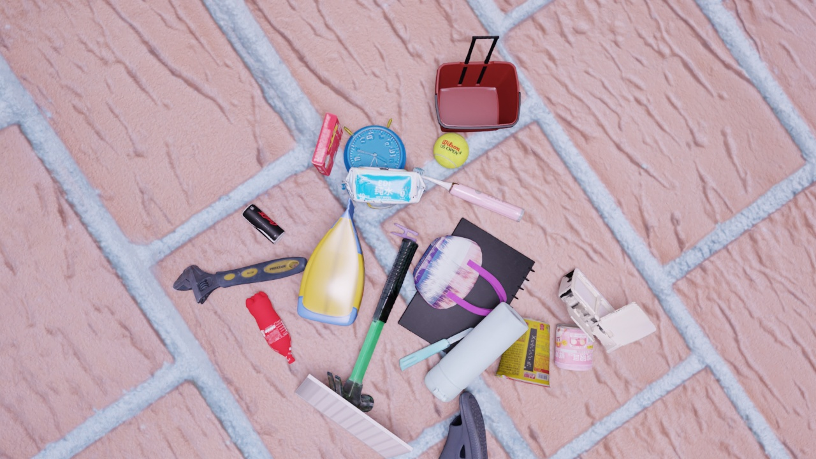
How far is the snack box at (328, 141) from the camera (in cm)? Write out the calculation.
Edges: (336, 116), (319, 171)
Real size ~ 10.3 cm
Size in pixels = sqrt((336 - 319)**2 + (171 - 116)**2) = 58 px
Focal length ~ 580 px
Depth = focal length * real size / size in pixels = 580 * 10.3 / 58 = 103.0 cm
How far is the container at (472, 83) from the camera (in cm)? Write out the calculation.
Edges: (477, 36), (477, 131)
Real size ~ 16.5 cm
Size in pixels = 131 - 36 = 95 px
Depth = focal length * real size / size in pixels = 580 * 16.5 / 95 = 100.7 cm
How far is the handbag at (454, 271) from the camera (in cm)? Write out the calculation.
Edges: (415, 288), (504, 289)
Real size ~ 16.1 cm
Size in pixels = sqrt((504 - 415)**2 + (289 - 288)**2) = 89 px
Depth = focal length * real size / size in pixels = 580 * 16.1 / 89 = 104.9 cm
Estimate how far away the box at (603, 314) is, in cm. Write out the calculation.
Edges: (564, 275), (639, 340)
Real size ~ 17.2 cm
Size in pixels = sqrt((639 - 564)**2 + (340 - 275)**2) = 99 px
Depth = focal length * real size / size in pixels = 580 * 17.2 / 99 = 100.8 cm
